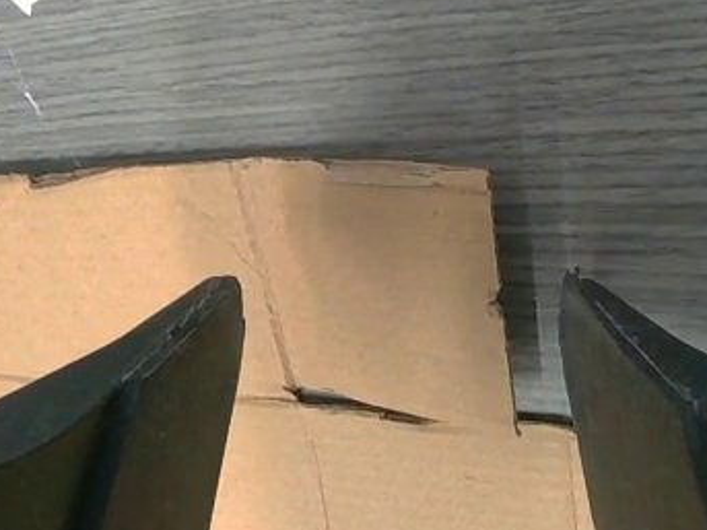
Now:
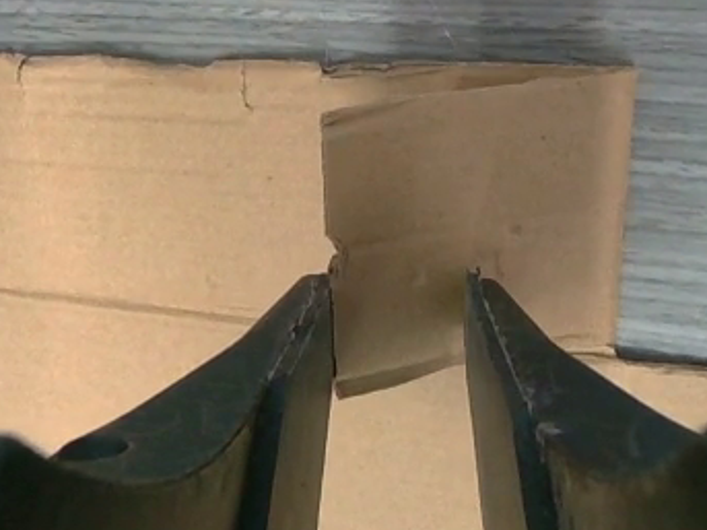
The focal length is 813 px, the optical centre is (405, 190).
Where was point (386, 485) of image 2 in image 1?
hidden
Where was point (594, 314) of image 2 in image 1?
hidden
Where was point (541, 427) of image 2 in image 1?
on the gripper
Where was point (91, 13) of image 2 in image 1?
out of view
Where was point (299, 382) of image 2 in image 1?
on the gripper
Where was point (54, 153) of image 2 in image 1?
out of view
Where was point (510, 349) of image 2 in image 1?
on the gripper
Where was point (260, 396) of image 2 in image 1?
on the gripper
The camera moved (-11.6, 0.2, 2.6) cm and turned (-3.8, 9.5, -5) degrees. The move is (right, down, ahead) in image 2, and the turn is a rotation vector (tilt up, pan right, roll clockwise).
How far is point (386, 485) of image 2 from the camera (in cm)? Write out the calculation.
Match in image 1: hidden, so can't triangulate
Estimated depth ~ 18.9 cm
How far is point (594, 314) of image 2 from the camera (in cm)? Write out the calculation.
Match in image 1: hidden, so can't triangulate
Estimated depth ~ 16.1 cm
